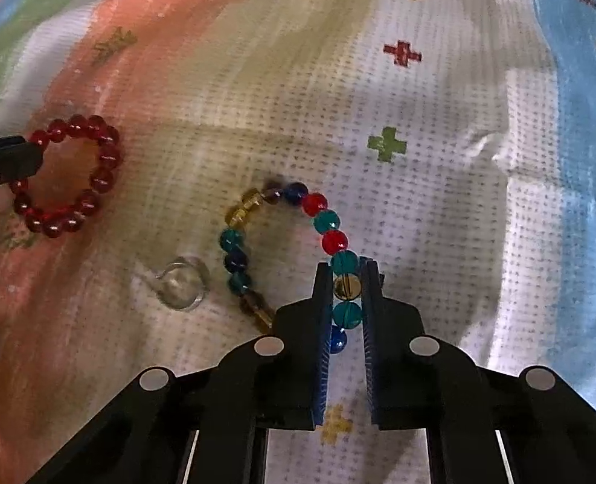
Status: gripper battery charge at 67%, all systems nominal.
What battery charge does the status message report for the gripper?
The status message reports a gripper battery charge of 67%.

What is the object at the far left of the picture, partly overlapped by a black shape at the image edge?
It is a ring of red beads resembling a bracelet.

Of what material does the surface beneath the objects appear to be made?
It appears to be made of woven fabric.

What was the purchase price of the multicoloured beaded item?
The photo cannot show that.

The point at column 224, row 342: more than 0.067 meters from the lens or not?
yes

